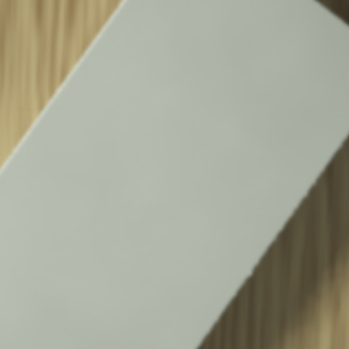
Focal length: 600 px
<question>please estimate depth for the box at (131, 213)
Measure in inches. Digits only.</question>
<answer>8.6</answer>
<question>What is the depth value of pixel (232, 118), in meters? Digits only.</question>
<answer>0.221</answer>
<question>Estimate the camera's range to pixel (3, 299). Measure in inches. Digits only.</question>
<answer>8.4</answer>
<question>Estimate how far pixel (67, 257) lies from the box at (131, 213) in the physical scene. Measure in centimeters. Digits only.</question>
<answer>2.8</answer>
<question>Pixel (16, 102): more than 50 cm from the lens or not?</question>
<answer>Nope</answer>
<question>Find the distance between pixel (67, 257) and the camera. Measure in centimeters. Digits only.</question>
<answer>21.6</answer>
